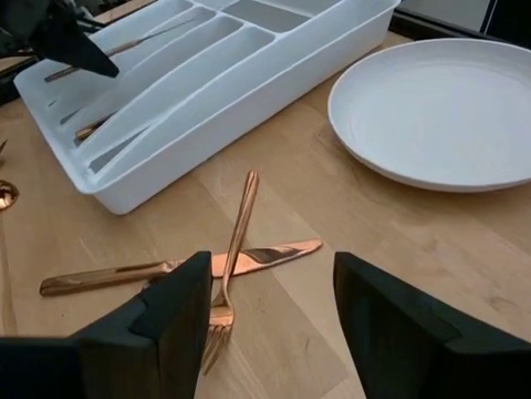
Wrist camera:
> To set a cup down right next to the copper handle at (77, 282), which side of the image should it go on, left or right?
Left.
> Of left or right, which half of the picture lacks the copper handle?
Right.
